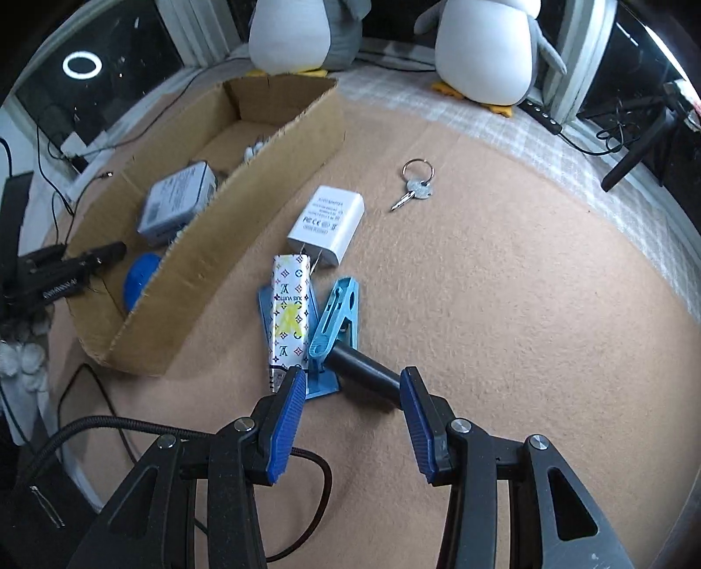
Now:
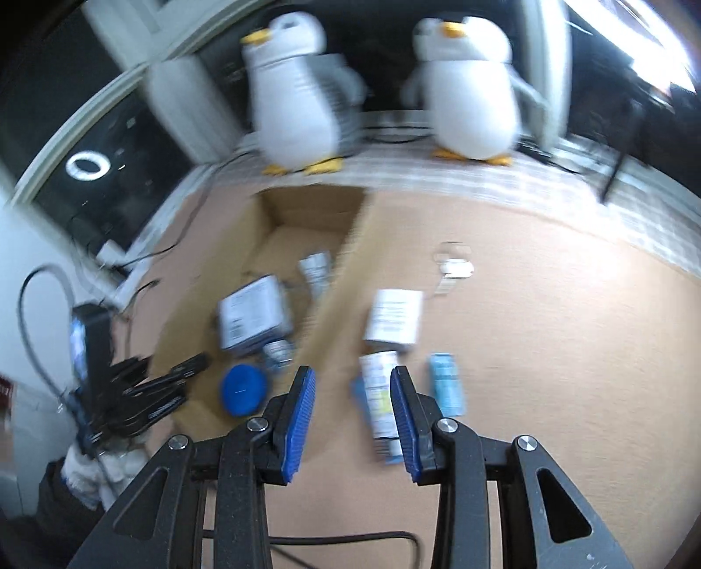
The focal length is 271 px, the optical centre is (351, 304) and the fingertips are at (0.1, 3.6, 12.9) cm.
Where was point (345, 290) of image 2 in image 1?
[273, 176]
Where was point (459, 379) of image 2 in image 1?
[394, 314]
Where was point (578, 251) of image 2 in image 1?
[568, 219]
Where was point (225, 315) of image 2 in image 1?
[151, 199]
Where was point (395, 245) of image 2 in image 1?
[357, 152]
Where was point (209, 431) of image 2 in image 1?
[104, 325]
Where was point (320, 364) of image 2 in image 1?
[227, 261]
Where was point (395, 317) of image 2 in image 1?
[326, 218]
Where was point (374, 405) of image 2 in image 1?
[278, 320]
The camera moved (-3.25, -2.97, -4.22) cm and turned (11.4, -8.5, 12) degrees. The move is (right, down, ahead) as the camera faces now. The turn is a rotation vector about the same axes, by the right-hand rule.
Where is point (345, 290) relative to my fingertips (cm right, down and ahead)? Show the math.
In image 1: (273, 176)
Lens distortion: too large to triangulate
Depth by eye ~ 21.9 cm
Right of the camera = (x - centre x) * depth / focal length = (345 - 351) * 21.9 / 271 = -0.5 cm
Down from the camera = (y - centre y) * depth / focal length = (290 - 304) * 21.9 / 271 = -1.1 cm
From the fingertips = (right, down, depth) - fingertips = (-0.5, -1.1, 21.9) - (0.1, 3.6, 12.9) = (-0.6, -4.7, 9.0) cm
If I closed now, would that point be between the fingertips? no
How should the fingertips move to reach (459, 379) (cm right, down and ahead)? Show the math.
In image 1: (394, 314)
Lens distortion: too large to triangulate
Depth by eye ~ 19.8 cm
Right of the camera ~ 8.6 cm
Down from the camera ~ 6.0 cm
From the fingertips = (right, down, depth) - fingertips = (8.6, 6.0, 19.8) - (0.1, 3.6, 12.9) = (8.5, 2.4, 6.9) cm
If I closed now, would that point be between the fingertips? no
